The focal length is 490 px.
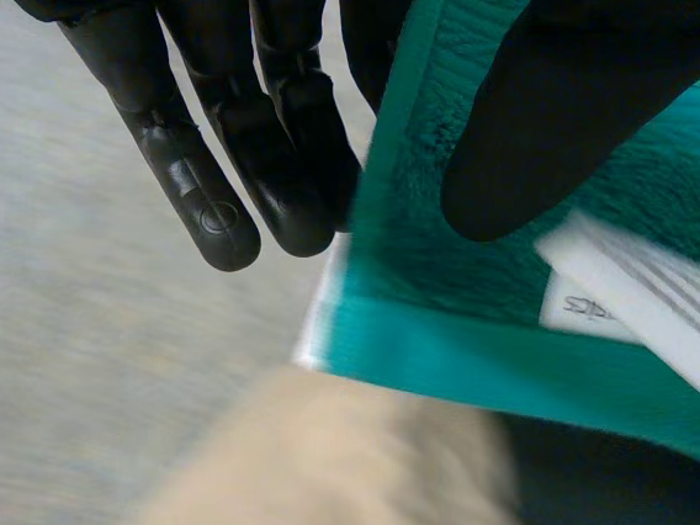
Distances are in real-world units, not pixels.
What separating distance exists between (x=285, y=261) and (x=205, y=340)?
12.4 cm

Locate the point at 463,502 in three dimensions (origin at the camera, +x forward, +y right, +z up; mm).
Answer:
(181, 43, -91)

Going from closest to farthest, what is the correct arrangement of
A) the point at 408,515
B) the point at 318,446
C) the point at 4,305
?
the point at 408,515
the point at 318,446
the point at 4,305

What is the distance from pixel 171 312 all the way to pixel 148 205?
0.378ft

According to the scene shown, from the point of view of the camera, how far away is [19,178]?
46.2 cm

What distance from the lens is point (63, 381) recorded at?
480 millimetres

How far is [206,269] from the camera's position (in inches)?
20.80

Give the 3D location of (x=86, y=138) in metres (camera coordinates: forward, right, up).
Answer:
(0.482, -0.262, 0.123)

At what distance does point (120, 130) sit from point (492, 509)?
482 mm

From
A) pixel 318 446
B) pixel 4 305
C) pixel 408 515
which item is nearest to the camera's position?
pixel 408 515

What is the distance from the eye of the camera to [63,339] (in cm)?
47.9

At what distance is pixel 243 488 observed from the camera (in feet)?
0.726

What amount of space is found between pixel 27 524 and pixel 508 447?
500 millimetres

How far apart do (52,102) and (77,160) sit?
0.192 feet

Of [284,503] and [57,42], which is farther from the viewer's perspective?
[57,42]

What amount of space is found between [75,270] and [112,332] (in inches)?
2.81

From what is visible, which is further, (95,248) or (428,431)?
(95,248)

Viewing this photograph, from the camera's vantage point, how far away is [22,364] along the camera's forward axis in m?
0.467

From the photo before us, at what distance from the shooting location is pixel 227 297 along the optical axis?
53.8cm

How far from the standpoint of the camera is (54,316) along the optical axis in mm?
476

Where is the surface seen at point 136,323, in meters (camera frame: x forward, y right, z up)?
(0.504, -0.222, -0.063)

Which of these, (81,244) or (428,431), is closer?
(428,431)

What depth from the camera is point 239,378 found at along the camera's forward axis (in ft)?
1.790
